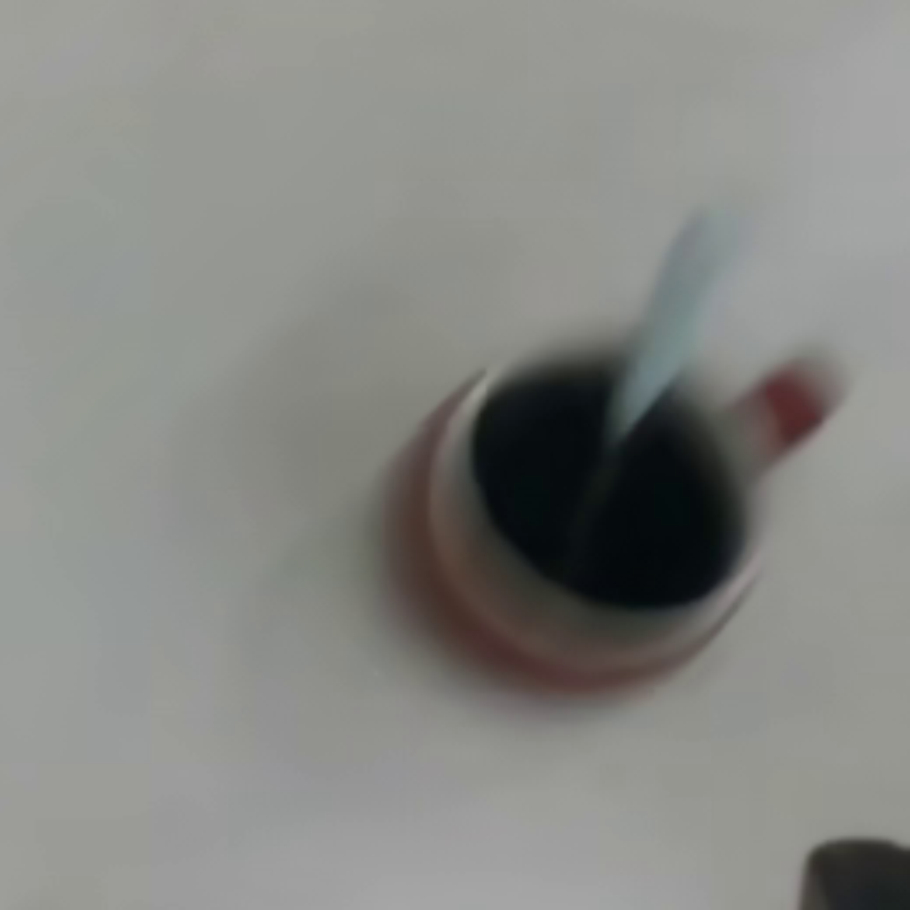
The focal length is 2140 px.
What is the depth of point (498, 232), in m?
0.63
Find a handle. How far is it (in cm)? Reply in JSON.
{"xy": [799, 397], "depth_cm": 60.9}
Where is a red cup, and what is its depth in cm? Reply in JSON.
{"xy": [579, 561], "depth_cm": 50.5}
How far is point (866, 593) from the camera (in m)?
0.61
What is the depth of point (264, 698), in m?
0.58
